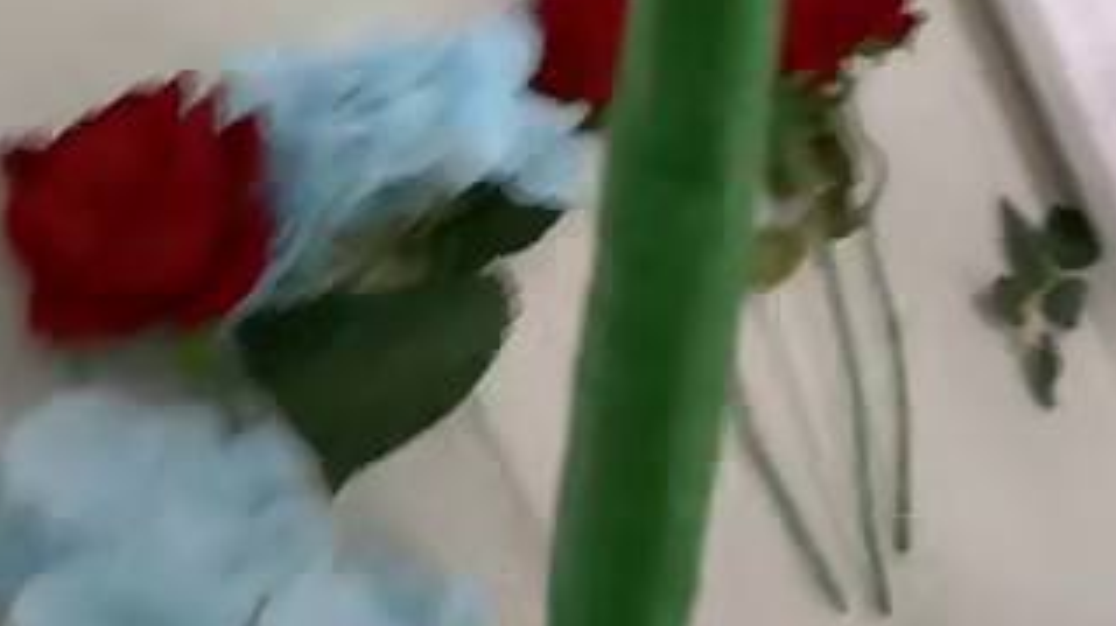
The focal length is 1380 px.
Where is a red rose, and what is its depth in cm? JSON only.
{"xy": [138, 211], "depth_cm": 39.4}
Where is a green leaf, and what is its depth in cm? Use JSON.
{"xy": [355, 382], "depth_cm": 41.7}
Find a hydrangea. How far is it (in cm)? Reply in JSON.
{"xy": [337, 141], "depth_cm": 42.3}
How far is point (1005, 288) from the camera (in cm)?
77.8
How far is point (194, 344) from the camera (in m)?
0.414
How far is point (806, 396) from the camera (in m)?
0.653
